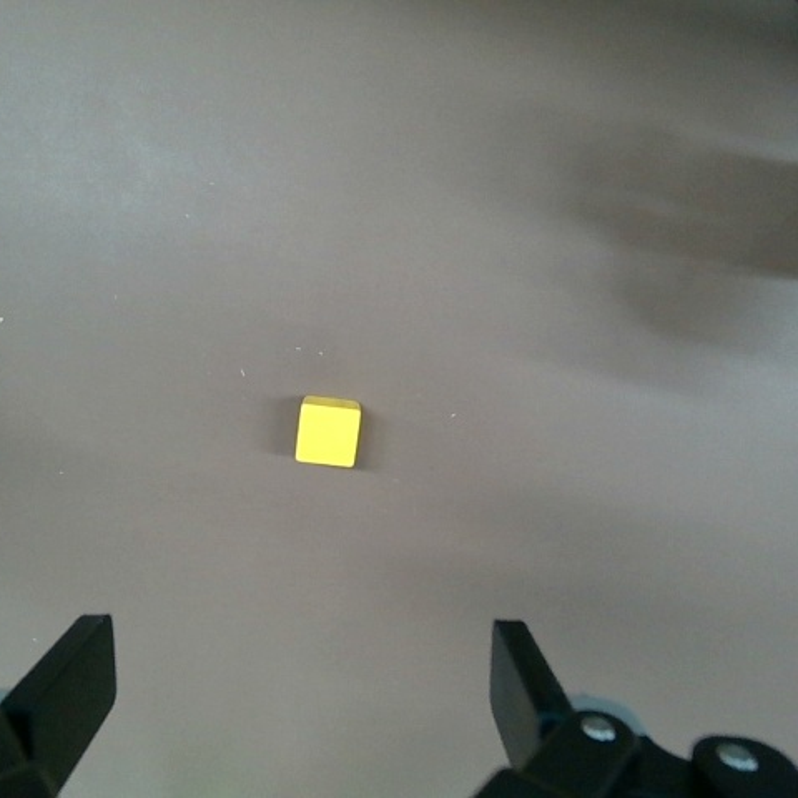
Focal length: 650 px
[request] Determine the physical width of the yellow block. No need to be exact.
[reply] 5 centimetres.
